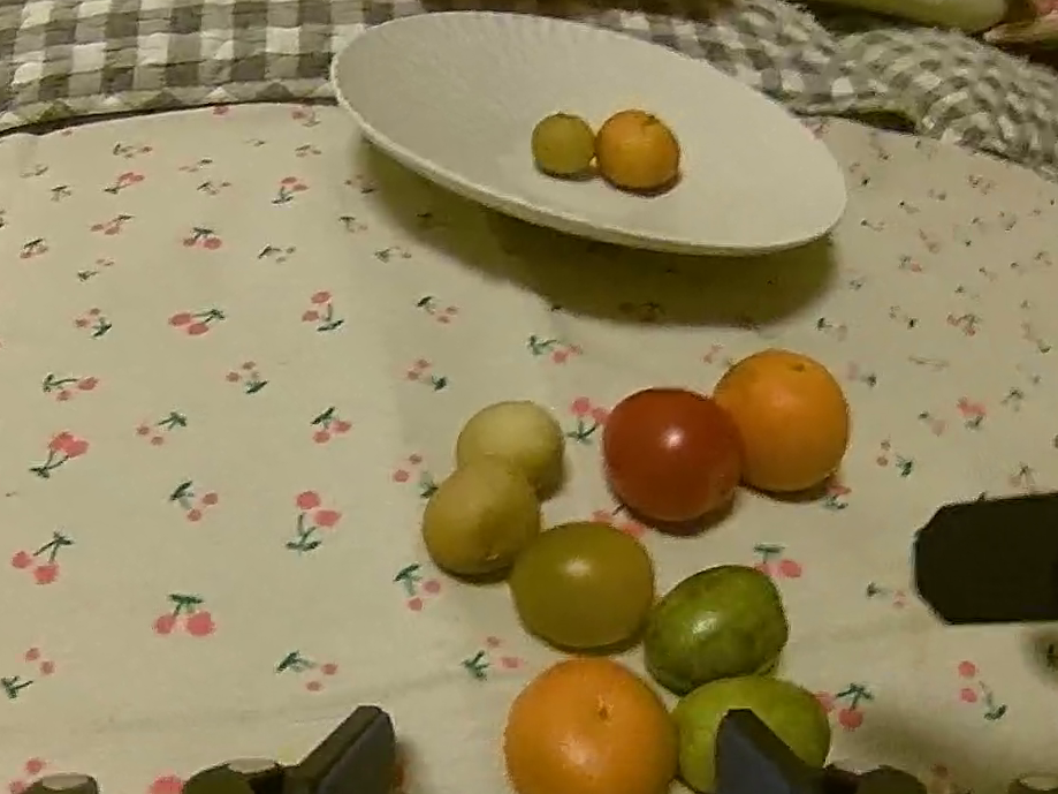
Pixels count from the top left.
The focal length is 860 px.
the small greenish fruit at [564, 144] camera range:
32 cm
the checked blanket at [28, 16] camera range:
29 cm
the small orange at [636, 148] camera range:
32 cm
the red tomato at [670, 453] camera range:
21 cm
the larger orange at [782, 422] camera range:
22 cm
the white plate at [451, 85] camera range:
33 cm
